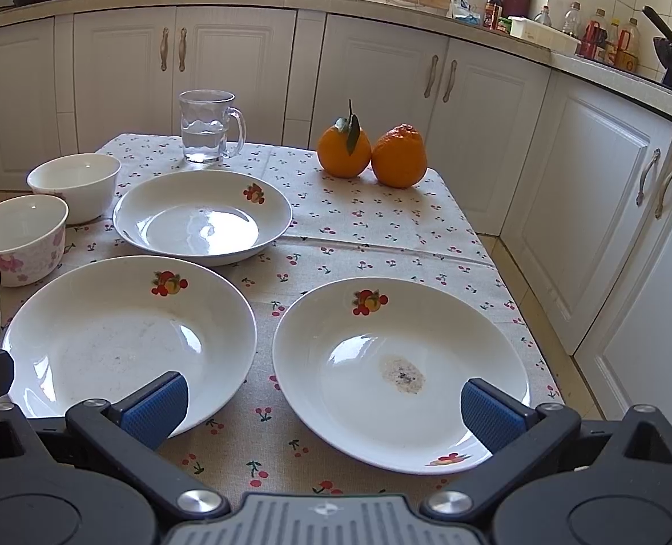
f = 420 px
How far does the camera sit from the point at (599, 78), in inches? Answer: I'd estimate 34.5 inches.
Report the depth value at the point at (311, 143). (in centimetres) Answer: The depth is 132.9 centimetres.
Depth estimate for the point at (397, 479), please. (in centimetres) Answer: Looks like 23.2 centimetres.
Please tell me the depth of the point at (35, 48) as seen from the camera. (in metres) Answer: Close to 1.030 metres.
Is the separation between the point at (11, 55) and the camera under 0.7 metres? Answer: no
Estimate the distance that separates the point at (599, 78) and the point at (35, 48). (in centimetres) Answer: I get 173.8 centimetres.
